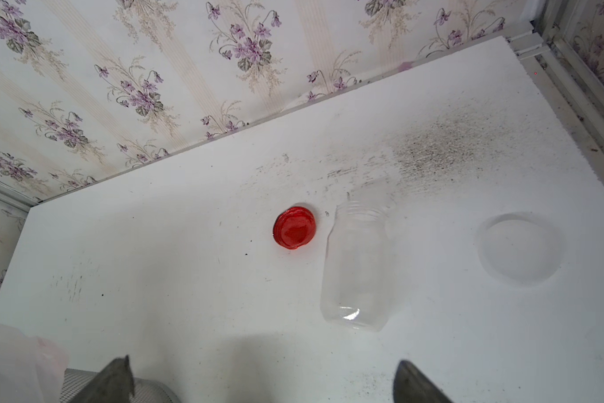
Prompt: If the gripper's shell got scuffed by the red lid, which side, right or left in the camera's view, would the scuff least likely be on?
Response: Left.

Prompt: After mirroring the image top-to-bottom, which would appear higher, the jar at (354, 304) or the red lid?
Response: The jar.

